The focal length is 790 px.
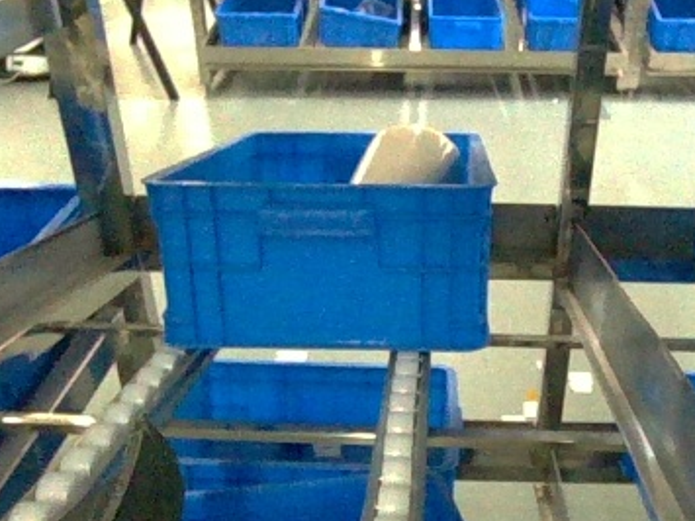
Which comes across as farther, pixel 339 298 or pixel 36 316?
pixel 36 316

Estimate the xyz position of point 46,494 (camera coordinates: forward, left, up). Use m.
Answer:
(0.561, 0.203, -0.160)

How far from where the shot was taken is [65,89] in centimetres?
108.5

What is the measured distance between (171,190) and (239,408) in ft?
2.236

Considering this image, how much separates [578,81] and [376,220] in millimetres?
431

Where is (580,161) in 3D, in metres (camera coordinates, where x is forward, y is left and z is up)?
(1.042, -0.313, 0.133)

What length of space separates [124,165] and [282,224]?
48.9cm

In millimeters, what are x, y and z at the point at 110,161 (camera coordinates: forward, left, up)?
(1121, 314, 132)

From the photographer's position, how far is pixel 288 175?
112.6 centimetres

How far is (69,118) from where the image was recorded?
1.112 metres

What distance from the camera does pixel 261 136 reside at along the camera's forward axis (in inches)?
44.56

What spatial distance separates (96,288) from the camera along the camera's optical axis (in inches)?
42.97

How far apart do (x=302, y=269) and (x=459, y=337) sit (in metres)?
0.163

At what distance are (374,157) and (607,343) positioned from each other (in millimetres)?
380

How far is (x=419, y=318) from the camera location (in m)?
0.754

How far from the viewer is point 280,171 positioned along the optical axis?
1.128m

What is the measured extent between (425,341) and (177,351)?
24.6cm

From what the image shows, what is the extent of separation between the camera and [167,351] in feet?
2.638

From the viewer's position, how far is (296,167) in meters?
1.125

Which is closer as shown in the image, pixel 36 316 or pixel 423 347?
pixel 423 347
